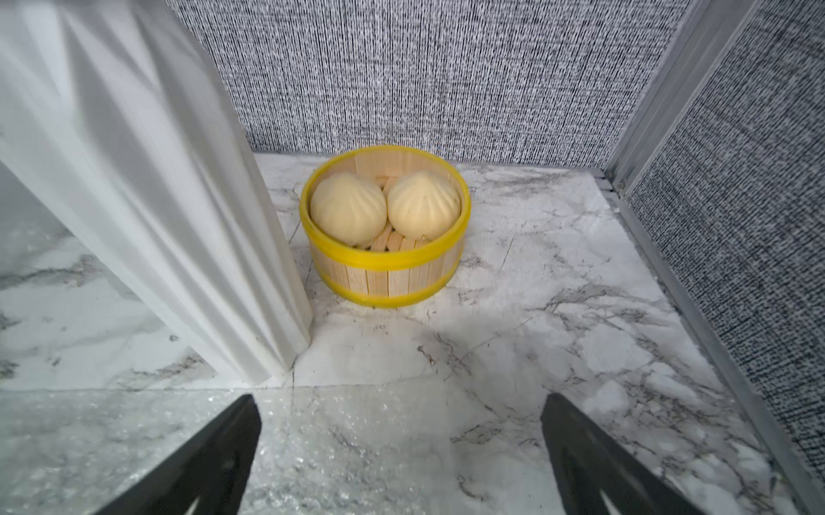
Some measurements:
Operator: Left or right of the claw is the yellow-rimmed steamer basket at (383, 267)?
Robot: I'm going with left.
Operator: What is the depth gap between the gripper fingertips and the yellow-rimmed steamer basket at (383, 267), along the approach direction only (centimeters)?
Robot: Around 13.3 centimeters forward.
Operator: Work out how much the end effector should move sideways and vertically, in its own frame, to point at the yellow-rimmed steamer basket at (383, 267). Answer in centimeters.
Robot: Move the gripper 1.6 centimeters left and 2.4 centimeters down.
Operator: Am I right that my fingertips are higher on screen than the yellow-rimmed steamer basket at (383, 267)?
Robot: No.
